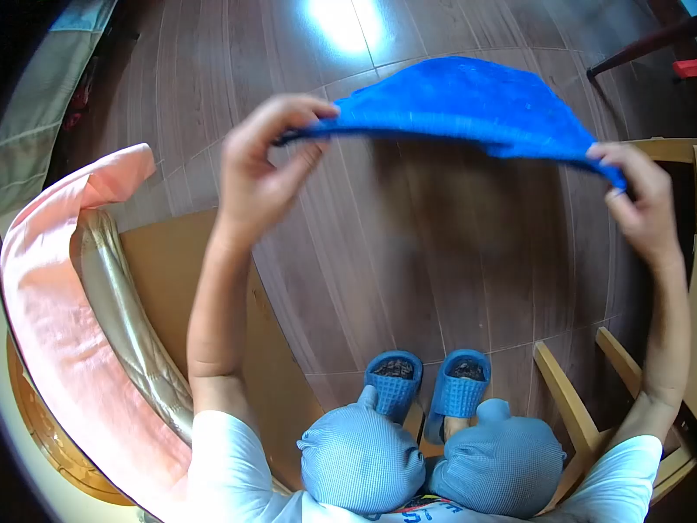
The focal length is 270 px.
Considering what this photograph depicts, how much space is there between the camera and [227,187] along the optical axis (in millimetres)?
176

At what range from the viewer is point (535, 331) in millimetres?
440

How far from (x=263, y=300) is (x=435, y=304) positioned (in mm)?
354

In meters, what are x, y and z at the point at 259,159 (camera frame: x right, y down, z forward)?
(-0.062, -0.069, 0.165)

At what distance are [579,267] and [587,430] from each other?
0.316 meters

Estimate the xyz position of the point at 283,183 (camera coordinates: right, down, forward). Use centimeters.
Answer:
(-4.6, -5.4, 17.9)

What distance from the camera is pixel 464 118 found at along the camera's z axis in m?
0.193

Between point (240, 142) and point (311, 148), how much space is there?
0.053m

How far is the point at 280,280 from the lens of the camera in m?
0.559

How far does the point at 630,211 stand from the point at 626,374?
400 millimetres

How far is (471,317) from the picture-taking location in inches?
18.56

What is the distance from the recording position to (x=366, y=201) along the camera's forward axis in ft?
1.539

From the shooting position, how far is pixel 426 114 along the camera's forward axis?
0.199m

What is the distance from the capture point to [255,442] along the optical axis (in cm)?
21.4

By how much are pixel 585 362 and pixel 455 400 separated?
13.66 inches

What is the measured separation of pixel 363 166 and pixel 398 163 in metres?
0.062

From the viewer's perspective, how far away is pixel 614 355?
1.011 ft

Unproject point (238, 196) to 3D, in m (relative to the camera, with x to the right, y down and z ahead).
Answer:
(-0.080, -0.046, 0.178)
